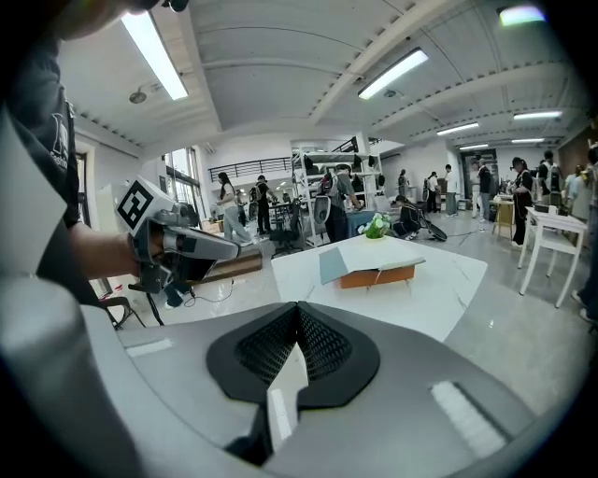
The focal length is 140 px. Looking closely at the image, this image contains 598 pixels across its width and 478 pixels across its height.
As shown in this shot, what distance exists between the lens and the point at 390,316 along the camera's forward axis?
27.2cm

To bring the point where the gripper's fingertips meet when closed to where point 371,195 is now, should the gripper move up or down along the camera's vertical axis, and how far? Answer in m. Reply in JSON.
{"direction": "up", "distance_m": 1.069}

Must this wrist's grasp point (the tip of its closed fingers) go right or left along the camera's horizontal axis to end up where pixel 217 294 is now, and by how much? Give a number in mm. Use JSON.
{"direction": "left", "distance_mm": 1149}

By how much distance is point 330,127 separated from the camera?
2.843 meters

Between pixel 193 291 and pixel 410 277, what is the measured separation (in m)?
2.613

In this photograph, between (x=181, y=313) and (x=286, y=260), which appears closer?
(x=286, y=260)

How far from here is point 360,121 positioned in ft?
9.611

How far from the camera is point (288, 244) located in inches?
113.24

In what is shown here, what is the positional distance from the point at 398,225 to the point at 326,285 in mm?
2744

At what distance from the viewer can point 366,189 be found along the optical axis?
11.423 ft

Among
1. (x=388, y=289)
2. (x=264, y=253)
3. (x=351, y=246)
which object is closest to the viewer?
(x=388, y=289)

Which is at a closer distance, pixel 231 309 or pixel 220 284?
pixel 231 309

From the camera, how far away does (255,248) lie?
2.938 metres

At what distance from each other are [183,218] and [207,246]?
94 millimetres

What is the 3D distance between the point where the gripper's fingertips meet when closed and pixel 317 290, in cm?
36.2

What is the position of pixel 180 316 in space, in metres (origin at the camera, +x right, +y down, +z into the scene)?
(-1.482, 1.024, 1.304)

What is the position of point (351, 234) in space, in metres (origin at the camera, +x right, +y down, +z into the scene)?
(0.823, 0.009, 2.147)

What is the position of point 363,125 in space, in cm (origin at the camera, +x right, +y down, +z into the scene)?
(174.2, -294.5, 306.7)

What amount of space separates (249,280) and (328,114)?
12.123ft

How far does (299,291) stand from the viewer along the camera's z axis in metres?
0.447

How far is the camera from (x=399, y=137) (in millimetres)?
3527

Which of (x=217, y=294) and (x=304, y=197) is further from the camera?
(x=304, y=197)

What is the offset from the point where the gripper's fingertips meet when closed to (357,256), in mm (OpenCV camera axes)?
(190, 17, 319)

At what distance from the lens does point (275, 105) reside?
80.40 inches

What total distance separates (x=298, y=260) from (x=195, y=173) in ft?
26.358

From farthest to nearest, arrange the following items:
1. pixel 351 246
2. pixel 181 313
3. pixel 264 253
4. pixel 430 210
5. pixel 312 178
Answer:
pixel 430 210, pixel 264 253, pixel 312 178, pixel 181 313, pixel 351 246

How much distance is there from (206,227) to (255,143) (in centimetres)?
500.0
